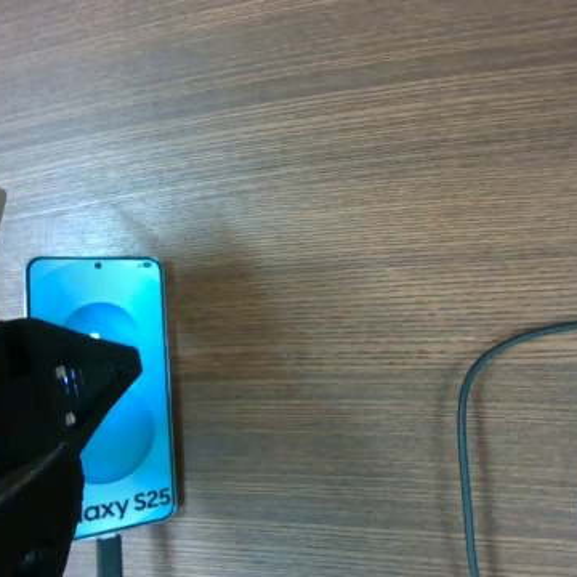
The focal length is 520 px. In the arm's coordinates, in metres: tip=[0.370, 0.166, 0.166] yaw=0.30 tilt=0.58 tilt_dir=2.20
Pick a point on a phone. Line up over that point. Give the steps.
Phone: at (93, 295)
Going straight down, the gripper lands at: (403, 394)
Gap right in the picture ≈ -0.158 m
Gap up in the picture ≈ 0.049 m
Picture right, in the arm's axes = (cos(yaw), sin(yaw)) = (cos(0.30), sin(0.30)) = (0.955, 0.296)
Picture up, in the arm's axes = (-sin(yaw), cos(yaw)) = (-0.296, 0.955)
Move = gap right · picture right + gap up · picture up = -0.158 · (0.955, 0.296) + 0.049 · (-0.296, 0.955) = (-0.165, 0.000) m
New position = tip + move = (0.370, 0.166) + (-0.165, 0.000) = (0.205, 0.166) m
Length of the move = √((-0.165)² + 0.000²) = 0.165 m
Already lined up (within 0.02 m)? 0.165 ≥ 0.02, so no
